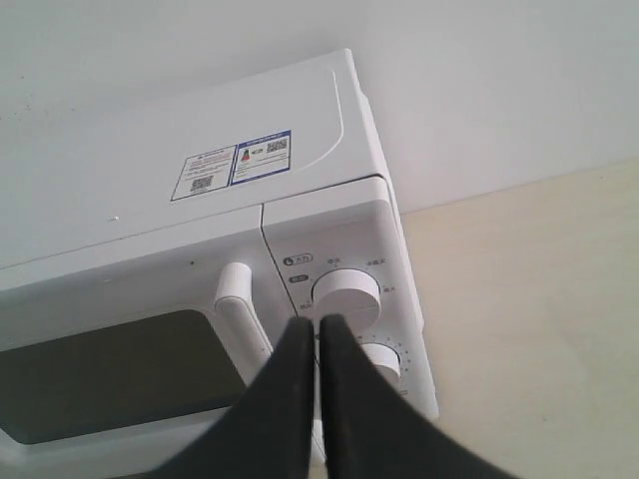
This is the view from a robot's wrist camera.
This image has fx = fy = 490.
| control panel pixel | (x=344, y=293) |
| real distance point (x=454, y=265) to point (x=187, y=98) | 36.7 centimeters |
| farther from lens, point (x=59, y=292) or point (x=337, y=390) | point (x=59, y=292) |
